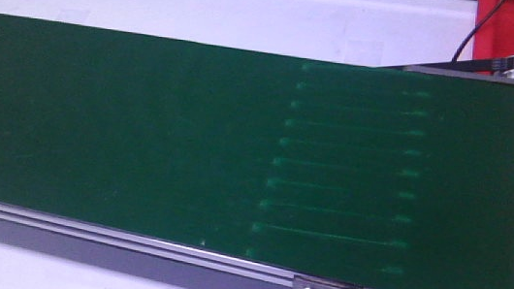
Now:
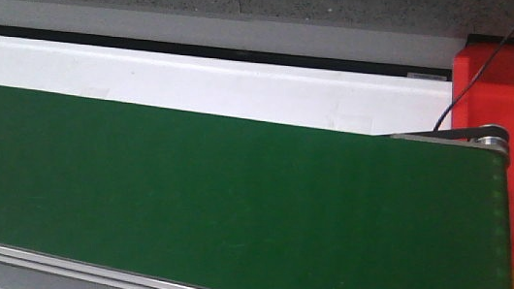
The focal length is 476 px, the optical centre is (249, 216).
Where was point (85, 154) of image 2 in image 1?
[58, 90]
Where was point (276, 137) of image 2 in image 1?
[273, 70]
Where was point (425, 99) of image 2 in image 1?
[445, 21]
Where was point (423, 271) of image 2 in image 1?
[431, 226]
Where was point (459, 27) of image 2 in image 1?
out of view
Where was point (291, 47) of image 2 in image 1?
out of view
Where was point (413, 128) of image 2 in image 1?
[429, 57]
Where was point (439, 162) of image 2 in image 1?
[457, 99]
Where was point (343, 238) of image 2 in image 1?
[344, 188]
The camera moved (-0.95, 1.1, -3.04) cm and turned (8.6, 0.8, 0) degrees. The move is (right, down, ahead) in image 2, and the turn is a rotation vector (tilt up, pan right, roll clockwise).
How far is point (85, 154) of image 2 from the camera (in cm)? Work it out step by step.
In image 1: (58, 90)
Lens distortion: small
Without the rotation = (58, 90) rotated by (-8.6, -0.8, 0) degrees = (56, 164)
Parallax in x = 56 − 85 = -29 px
Pixels from centre = 56 − 249 = -193 px
Depth = (focal length × move right − pixels from centre × move ahead) / parallax = (476 × (-0.95) − (-193) × (-3.04)) / (-29) = (-452.2 − 586.72) / (-29) = -1038.92 / (-29) = 35.8 cm
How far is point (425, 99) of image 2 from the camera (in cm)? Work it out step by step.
In image 1: (445, 21)
Lens distortion: small
Without the rotation = (445, 21) rotated by (-8.6, -0.8, 0) degrees = (428, 101)
Parallax in x = 428 − 425 = 3 px, too small to triangulate
Depth ≈ 46.6 cm
